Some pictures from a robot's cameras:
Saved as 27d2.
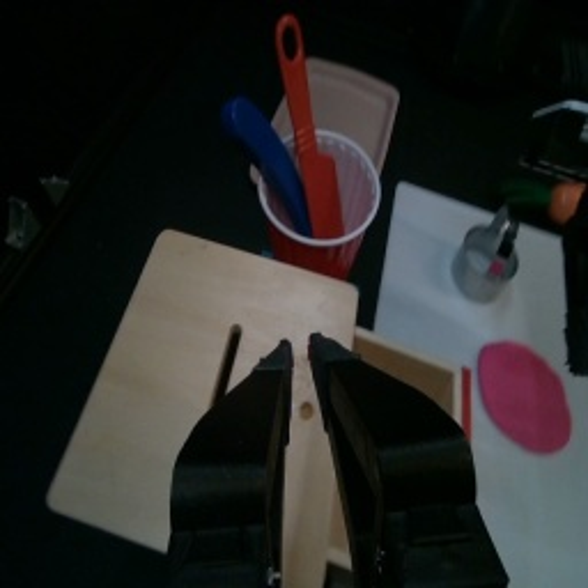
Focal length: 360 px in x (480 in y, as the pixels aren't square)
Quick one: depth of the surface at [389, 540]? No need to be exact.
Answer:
0.07m
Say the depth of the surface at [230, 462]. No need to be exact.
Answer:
0.07m
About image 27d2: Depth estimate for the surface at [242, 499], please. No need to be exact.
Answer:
0.07m
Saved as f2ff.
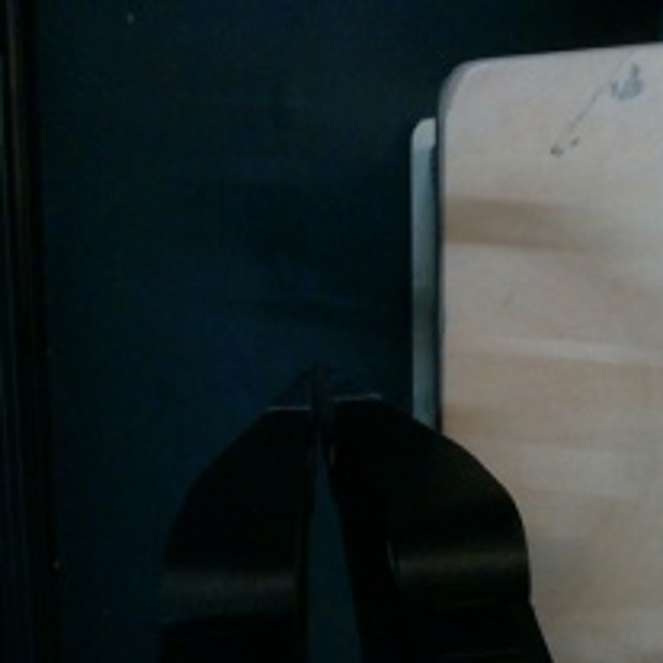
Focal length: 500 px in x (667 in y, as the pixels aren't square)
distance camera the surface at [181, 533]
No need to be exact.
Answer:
0.07m
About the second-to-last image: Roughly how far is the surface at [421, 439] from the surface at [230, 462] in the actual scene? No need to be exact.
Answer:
0.04m
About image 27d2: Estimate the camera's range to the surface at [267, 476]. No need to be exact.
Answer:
0.07m
